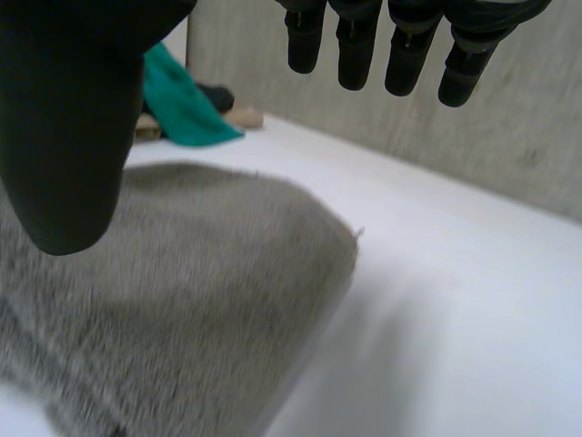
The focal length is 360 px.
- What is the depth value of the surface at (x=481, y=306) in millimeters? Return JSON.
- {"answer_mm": 280}
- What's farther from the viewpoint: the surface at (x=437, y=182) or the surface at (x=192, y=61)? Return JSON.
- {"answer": "surface at (x=192, y=61)"}
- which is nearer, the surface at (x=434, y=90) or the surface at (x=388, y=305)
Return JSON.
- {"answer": "surface at (x=388, y=305)"}
